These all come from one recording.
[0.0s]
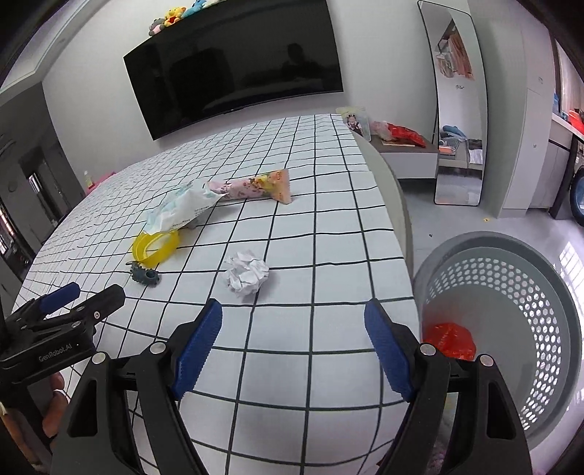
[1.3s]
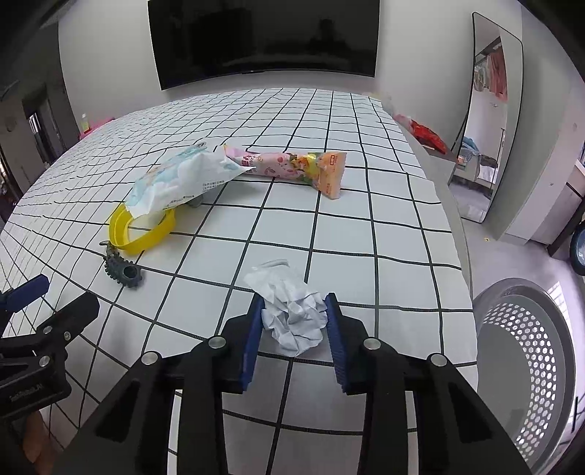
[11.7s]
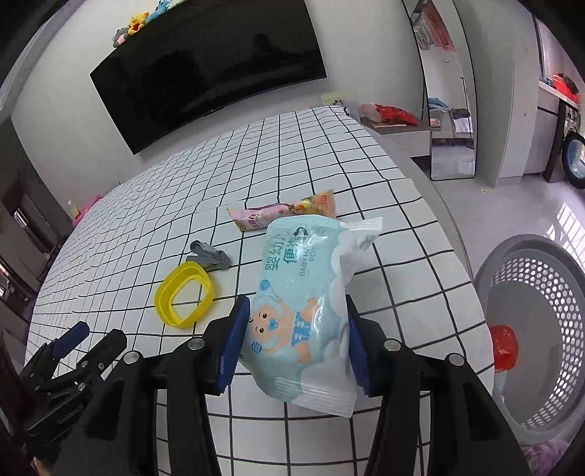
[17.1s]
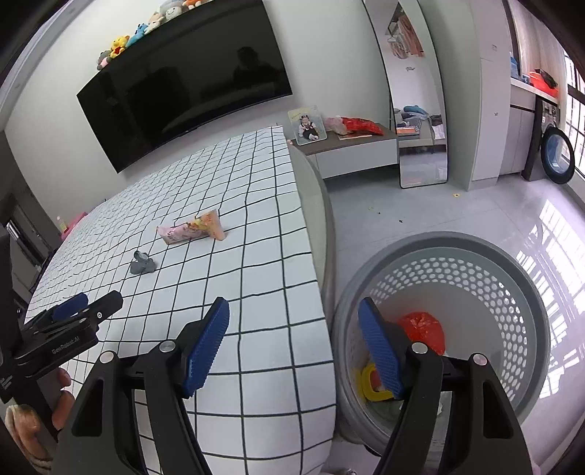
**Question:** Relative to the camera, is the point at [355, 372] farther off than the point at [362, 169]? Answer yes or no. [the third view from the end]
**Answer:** No.

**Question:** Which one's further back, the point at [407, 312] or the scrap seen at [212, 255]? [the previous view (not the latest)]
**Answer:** The scrap seen at [212, 255].

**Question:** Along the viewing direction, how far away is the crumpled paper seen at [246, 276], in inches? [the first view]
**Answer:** 6.7 inches.

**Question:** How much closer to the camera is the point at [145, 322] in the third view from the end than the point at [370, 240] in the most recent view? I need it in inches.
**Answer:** 41.5 inches.

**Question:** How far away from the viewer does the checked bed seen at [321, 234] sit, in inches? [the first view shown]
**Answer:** 8.6 inches.

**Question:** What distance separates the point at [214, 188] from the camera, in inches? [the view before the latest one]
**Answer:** 14.6 inches.

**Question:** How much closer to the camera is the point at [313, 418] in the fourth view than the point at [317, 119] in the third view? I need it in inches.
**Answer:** 13.1 inches.

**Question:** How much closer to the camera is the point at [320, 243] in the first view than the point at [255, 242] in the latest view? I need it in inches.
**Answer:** 2.3 inches.

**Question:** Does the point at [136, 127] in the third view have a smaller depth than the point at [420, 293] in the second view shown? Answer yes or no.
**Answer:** No.

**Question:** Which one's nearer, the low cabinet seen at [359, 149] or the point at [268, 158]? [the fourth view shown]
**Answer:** The point at [268, 158].

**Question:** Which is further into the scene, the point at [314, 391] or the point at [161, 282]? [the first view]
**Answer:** The point at [161, 282].

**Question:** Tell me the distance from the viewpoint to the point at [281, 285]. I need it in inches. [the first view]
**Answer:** 7.3 inches.

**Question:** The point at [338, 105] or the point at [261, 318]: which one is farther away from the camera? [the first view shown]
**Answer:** The point at [338, 105].

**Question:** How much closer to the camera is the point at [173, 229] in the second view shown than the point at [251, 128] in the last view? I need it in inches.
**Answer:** 44.3 inches.

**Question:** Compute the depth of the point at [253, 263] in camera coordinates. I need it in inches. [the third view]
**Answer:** 9.4 inches.

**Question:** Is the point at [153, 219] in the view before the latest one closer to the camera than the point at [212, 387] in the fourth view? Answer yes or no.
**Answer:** No.

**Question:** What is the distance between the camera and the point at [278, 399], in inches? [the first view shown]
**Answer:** 4.7 inches.

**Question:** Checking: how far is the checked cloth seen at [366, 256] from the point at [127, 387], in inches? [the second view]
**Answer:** 6.2 inches.

